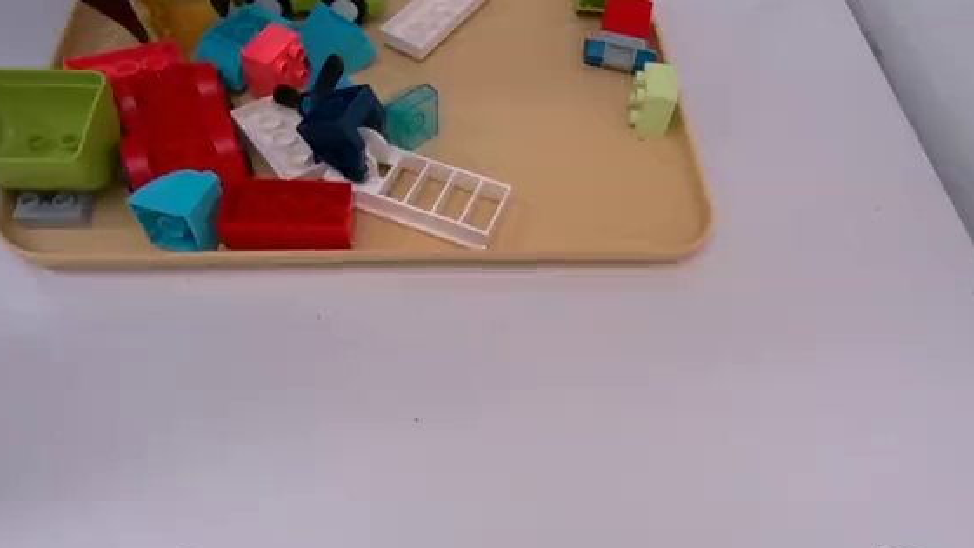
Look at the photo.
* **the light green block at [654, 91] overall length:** 4.4 centimetres
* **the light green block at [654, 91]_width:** 2.9 centimetres
